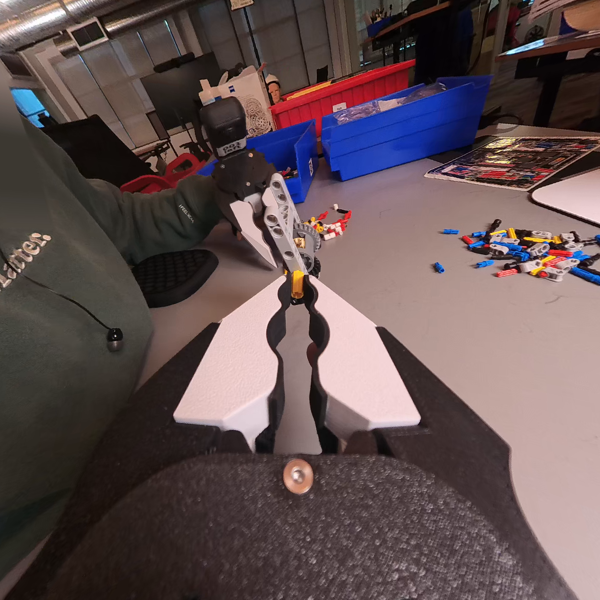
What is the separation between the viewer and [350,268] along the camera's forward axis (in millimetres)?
306

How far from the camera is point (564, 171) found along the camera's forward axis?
33.7cm

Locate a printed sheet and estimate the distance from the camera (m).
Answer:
(519, 159), 0.399 m

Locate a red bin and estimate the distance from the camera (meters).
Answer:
[341,94], 0.709 meters

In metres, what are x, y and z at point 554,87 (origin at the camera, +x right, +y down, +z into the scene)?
(1.660, -1.391, 1.644)

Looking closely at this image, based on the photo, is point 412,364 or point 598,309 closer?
point 412,364

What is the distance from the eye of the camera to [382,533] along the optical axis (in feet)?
0.139

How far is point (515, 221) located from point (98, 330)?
453mm

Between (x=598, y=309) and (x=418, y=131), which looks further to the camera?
(x=418, y=131)

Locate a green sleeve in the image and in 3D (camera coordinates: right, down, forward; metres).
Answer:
(146, 221), at (-0.259, -0.133, 0.425)

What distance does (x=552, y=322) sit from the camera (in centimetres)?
18.8

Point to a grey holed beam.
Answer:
(281, 221)

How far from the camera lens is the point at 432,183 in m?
0.417

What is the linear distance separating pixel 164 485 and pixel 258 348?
4.3 centimetres

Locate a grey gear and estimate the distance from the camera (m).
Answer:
(309, 231), 0.162 m

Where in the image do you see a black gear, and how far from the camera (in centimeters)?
[317,263], 17.2 centimeters

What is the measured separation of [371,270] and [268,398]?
9.77 inches

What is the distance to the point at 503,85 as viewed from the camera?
3.815 m

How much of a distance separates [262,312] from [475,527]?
81 millimetres

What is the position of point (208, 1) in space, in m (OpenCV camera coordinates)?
(-1.745, -5.688, 4.791)

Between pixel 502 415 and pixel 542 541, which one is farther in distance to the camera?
pixel 502 415

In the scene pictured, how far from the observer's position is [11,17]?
374.9cm

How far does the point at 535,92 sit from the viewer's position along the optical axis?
310.6 centimetres
